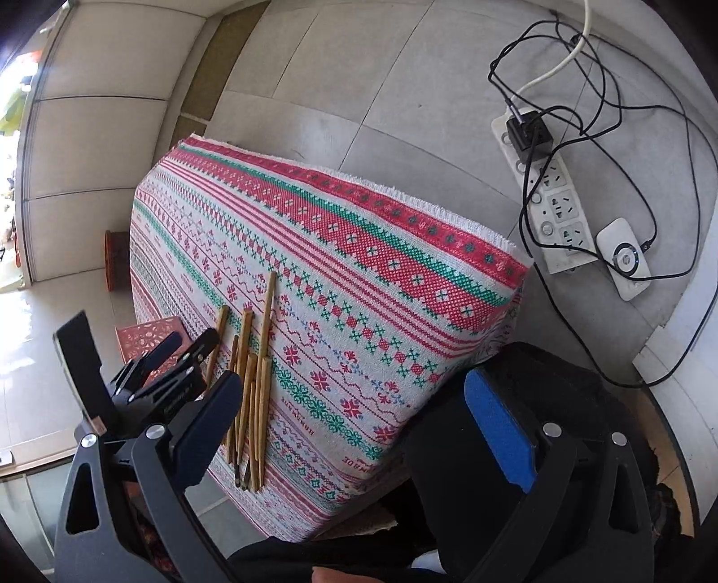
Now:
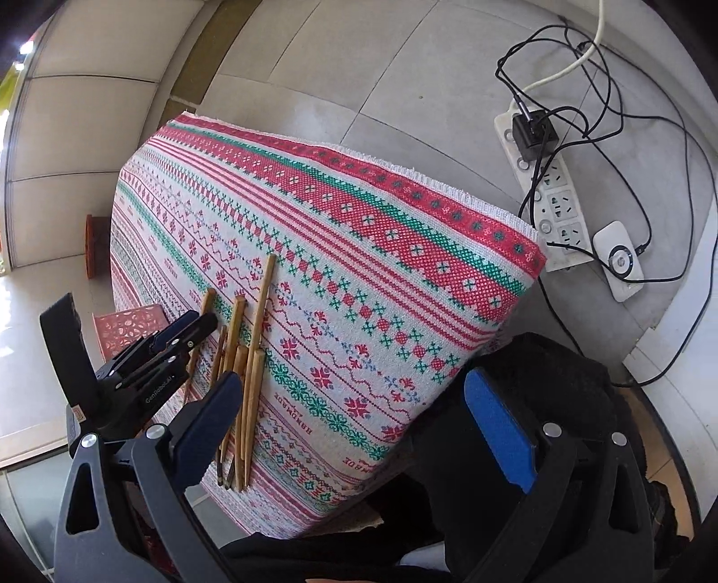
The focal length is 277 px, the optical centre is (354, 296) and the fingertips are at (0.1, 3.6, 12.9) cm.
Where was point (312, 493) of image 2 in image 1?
[318, 491]
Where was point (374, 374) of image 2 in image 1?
[362, 378]
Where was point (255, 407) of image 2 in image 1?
[265, 410]
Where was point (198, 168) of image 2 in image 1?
[206, 191]
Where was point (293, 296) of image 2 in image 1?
[292, 307]
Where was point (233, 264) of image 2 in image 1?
[241, 278]
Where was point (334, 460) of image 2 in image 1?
[335, 460]
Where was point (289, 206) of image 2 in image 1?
[284, 227]
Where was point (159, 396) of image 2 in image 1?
[177, 406]
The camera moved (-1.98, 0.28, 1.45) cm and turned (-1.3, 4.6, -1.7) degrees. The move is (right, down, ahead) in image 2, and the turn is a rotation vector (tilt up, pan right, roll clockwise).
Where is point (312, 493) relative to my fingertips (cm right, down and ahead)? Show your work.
In image 1: (318, 491)
Lens distortion: noticeable, but triangulation still works here
Corrected for the turn = (318, 491) rotated by (1.3, -4.6, 1.7) degrees = (290, 483)
Shift in x = 290 - 312 = -22 px
Pixels from centre = 290 - 354 = -64 px
Depth = (focal length * move right - pixels from centre * move ahead) / shift = (277 * (-1.98) - (-64) * 1.45) / (-22) = (-548.46 - (-92.8)) / (-22) = -455.66 / (-22) = 20.7 cm
Right of the camera ≈ -3.9 cm
Down from the camera ≈ 18.2 cm
Offset = (right, down, depth) - fingertips = (-3.9, 18.2, 20.7) - (0.1, 3.6, 12.9) = (-4.0, 14.6, 7.8) cm
If I closed now, would that point be between the fingertips? no
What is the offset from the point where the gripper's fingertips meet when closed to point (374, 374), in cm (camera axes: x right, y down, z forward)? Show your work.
In image 1: (362, 378)
Lens distortion: small
Corrected for the turn = (362, 378) rotated by (1.3, -4.6, 1.7) degrees = (337, 371)
Shift in x = 337 - 374 = -37 px
Pixels from centre = 337 - 354 = -17 px
Depth = (focal length * move right - pixels from centre * move ahead) / shift = (277 * (-1.98) - (-17) * 1.45) / (-37) = (-548.46 - (-24.65)) / (-37) = -523.81 / (-37) = 14.2 cm
Right of the camera = (x - centre x) * depth / focal length = (374 - 354) * 14.2 / 277 = 1.0 cm
Down from the camera = (y - centre y) * depth / focal length = (374 - 296) * 14.2 / 277 = 4.0 cm
Offset = (right, down, depth) - fingertips = (1.0, 4.0, 14.2) - (0.1, 3.6, 12.9) = (0.9, 0.4, 1.3) cm
If I closed now, would that point be between the fingertips? maybe
